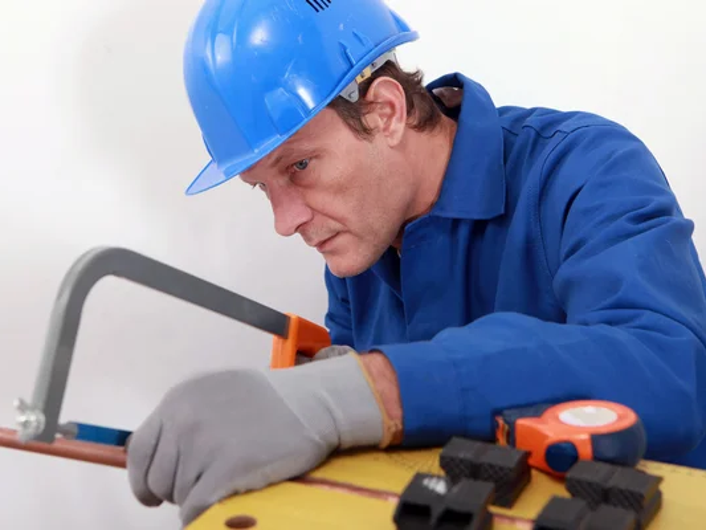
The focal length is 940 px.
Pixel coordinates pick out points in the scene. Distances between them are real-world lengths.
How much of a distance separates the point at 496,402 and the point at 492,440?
0.03m

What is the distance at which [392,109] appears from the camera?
1.20 meters

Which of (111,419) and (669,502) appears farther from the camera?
(111,419)

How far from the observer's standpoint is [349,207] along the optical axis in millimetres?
1173

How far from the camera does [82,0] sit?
155 centimetres

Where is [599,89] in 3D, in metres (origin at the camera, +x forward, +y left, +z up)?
(1.60, -0.42, 0.30)

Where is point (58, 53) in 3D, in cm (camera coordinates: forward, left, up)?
(154, 48, 34)

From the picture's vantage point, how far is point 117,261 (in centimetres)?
74

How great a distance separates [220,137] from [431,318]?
0.38 meters

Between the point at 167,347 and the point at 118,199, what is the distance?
0.91ft

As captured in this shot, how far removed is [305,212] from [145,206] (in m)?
0.55

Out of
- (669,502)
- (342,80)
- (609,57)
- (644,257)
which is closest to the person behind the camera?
(669,502)

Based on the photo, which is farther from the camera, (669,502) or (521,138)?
(521,138)

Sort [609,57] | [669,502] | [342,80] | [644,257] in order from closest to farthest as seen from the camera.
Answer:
[669,502] → [644,257] → [342,80] → [609,57]

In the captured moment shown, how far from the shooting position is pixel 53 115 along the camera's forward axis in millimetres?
1548

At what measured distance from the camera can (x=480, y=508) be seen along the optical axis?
0.62 meters

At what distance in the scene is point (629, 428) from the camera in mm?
717

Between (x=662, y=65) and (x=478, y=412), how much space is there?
992 mm

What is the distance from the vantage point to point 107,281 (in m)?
1.60

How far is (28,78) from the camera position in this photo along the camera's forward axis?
1532 millimetres

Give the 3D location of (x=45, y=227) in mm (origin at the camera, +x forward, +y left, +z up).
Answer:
(1572, 512, 63)

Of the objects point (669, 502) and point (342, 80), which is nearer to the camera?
point (669, 502)

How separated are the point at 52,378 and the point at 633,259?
0.54 m
